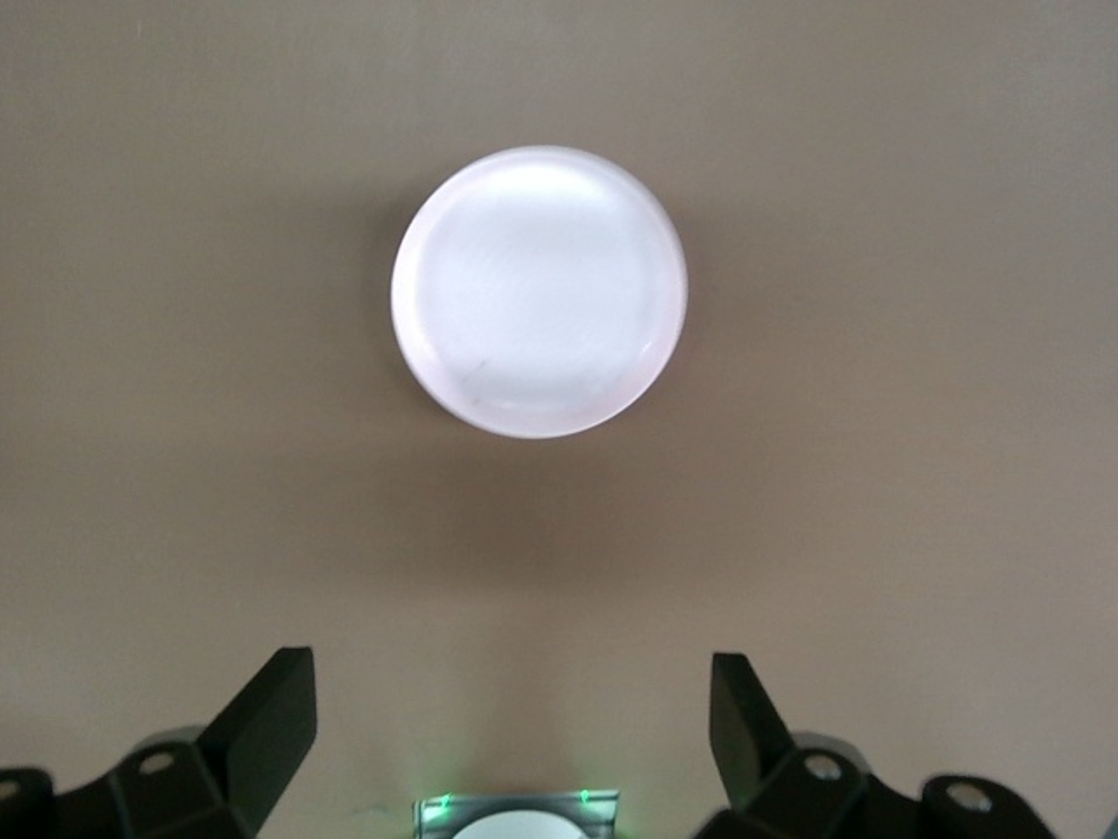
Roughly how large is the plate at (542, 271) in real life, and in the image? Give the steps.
True size ≈ 18.6 cm
Edge pixels: (392, 292), (685, 292)
Size in the image = 685 − 392 = 293 px
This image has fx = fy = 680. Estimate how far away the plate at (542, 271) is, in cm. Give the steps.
Depth = focal length × true size ÷ size in the image = 680 × 18.6 ÷ 293 = 43.2 cm
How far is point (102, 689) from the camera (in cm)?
54.1
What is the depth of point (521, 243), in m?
0.427
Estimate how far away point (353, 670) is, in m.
0.555
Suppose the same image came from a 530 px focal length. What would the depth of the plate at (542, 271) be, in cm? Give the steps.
Depth = focal length × true size ÷ size in the image = 530 × 18.6 ÷ 293 = 33.6 cm
